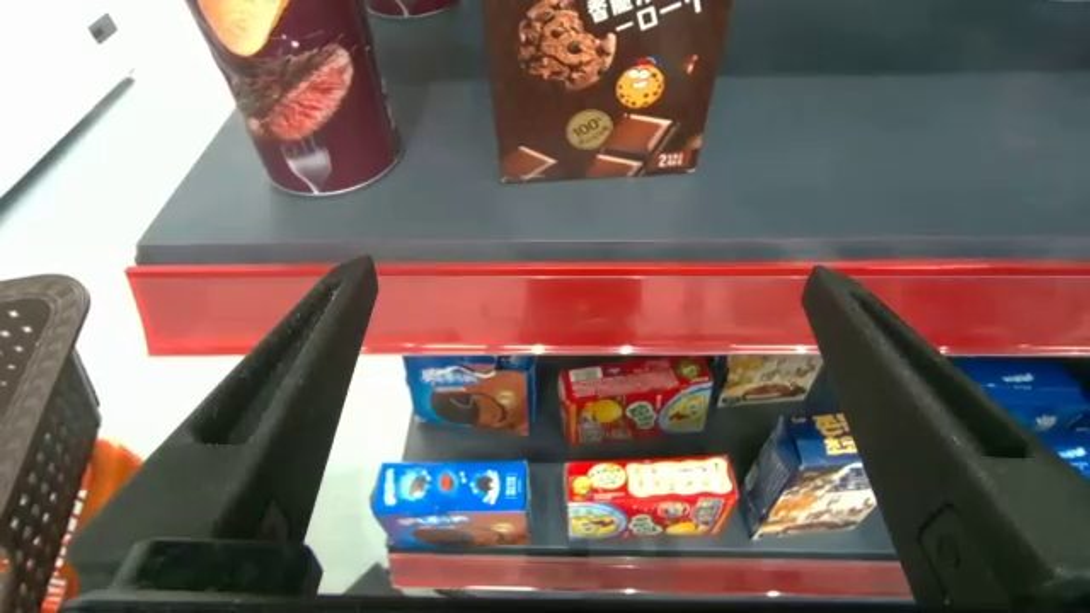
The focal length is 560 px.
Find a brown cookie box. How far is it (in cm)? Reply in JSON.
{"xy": [607, 77], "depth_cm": 20.9}
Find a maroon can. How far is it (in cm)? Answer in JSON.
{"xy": [307, 85], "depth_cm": 20.9}
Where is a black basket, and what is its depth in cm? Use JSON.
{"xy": [34, 424], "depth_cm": 25.3}
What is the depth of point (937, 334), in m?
0.22
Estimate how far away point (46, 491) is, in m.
0.27
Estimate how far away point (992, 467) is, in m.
0.07
